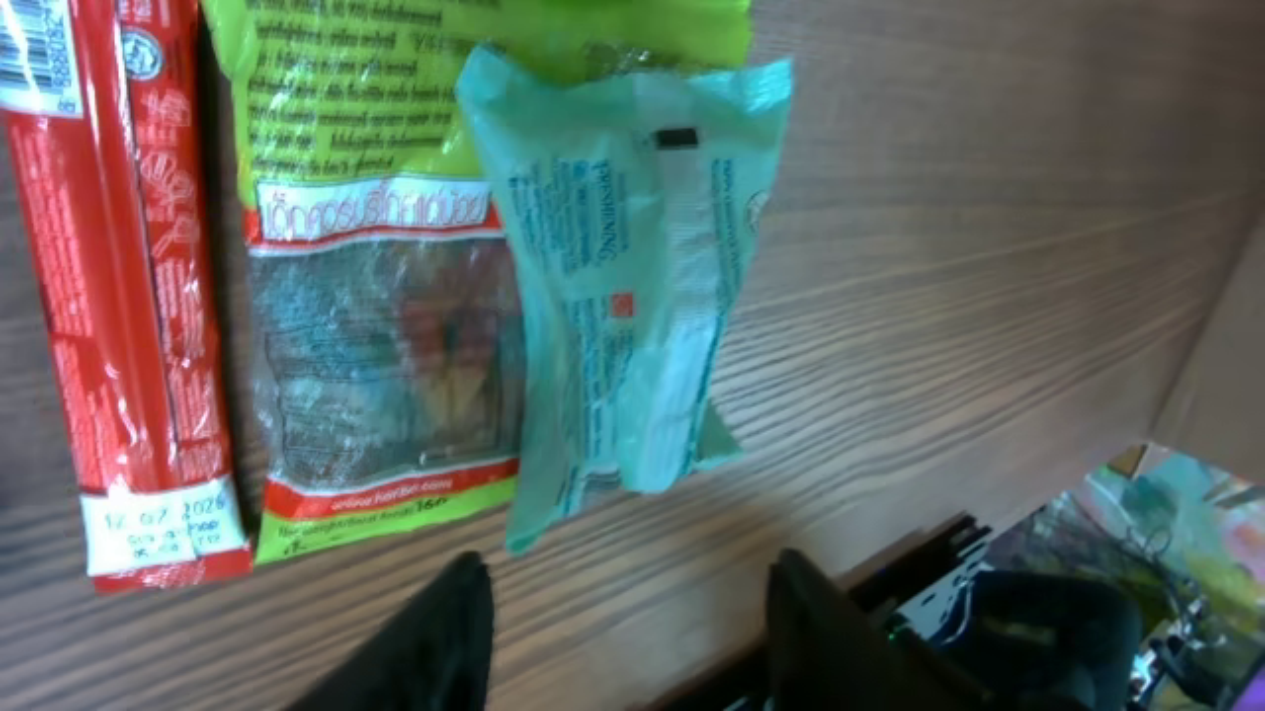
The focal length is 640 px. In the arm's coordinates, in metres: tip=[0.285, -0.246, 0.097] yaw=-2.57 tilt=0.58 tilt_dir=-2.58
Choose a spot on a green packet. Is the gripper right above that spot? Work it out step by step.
Green packet: at (629, 158)
Going straight down, the gripper lands at: (429, 350)
Error right in the image ~ 0.038 m
Error up in the image ~ 0.049 m
Image right, in the arm's axes = (cos(yaw), sin(yaw)) = (cos(-2.57), sin(-2.57)) = (-0.841, -0.541)
Image up, in the arm's axes = (-sin(yaw), cos(yaw)) = (0.541, -0.841)
Move = error right * image right + error up * image up = 0.038 * (-0.841, -0.541) + 0.049 * (0.541, -0.841) = (-0.005, -0.062) m
Goal = tip + move = (0.285, -0.246) + (-0.005, -0.062) = (0.280, -0.308) m
Distance to move = sqrt((-0.005)**2 + (-0.062)**2) = 0.062 m
Lined up (within 0.02 m)? 0.062 >= 0.02, so no
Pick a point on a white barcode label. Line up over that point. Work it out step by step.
White barcode label: at (36, 40)
Going straight down, the gripper lands at: (429, 350)
Error right in the image ~ -0.057 m
Error up in the image ~ 0.071 m
Image right, in the arm's axes = (cos(yaw), sin(yaw)) = (cos(-2.57), sin(-2.57)) = (-0.841, -0.541)
Image up, in the arm's axes = (-sin(yaw), cos(yaw)) = (0.541, -0.841)
Move = error right * image right + error up * image up = -0.057 * (-0.841, -0.541) + 0.071 * (0.541, -0.841) = (0.086, -0.029) m
Goal = tip + move = (0.285, -0.246) + (0.086, -0.029) = (0.371, -0.275) m
Distance to move = sqrt(0.086**2 + (-0.029)**2) = 0.091 m
Already lined up (within 0.02 m)? 0.091 >= 0.02, so no
